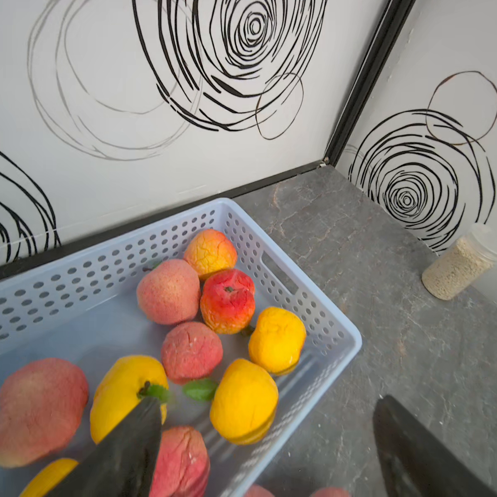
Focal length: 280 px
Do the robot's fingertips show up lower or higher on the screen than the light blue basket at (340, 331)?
The robot's fingertips are lower in the picture.

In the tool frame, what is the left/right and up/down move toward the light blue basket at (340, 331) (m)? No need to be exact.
The sideways and vertical offset from the gripper's axis to the light blue basket at (340, 331) is 0.09 m right and 0.14 m down.

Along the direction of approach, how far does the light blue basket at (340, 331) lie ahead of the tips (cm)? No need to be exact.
Moving straight along its axis, the tool tip reaches the level of the light blue basket at (340, 331) after 19 cm.

